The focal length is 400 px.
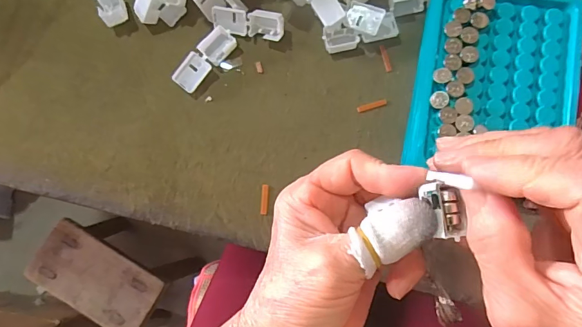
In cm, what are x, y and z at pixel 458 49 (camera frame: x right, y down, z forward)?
(11.1, -7.6, 26.4)

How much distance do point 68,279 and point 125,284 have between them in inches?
4.34

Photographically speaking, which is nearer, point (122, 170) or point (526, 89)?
point (526, 89)

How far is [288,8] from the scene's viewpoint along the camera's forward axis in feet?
1.039

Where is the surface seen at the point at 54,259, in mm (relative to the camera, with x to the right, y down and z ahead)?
(-451, 182, 759)

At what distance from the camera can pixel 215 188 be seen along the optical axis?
297 millimetres

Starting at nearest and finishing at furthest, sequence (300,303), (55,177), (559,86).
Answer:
(300,303) → (559,86) → (55,177)

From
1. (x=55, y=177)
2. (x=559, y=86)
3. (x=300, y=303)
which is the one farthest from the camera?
(x=55, y=177)

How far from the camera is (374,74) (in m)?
0.304

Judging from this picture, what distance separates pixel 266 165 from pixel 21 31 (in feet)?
0.757

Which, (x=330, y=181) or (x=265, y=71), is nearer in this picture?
(x=330, y=181)

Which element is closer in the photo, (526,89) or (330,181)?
(330,181)

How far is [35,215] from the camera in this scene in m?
1.060

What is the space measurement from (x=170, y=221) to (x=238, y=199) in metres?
0.052

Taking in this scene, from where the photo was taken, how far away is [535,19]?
0.883 ft

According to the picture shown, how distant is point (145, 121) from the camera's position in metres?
0.303

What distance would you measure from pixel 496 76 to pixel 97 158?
0.293m

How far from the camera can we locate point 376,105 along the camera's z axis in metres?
0.298

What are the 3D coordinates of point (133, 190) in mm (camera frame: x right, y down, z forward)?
(-119, 20, 300)

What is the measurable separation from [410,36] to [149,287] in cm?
67.7

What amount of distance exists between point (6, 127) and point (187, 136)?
0.453 ft

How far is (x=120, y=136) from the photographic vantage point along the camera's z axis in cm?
30.6

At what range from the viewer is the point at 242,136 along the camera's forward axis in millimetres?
302
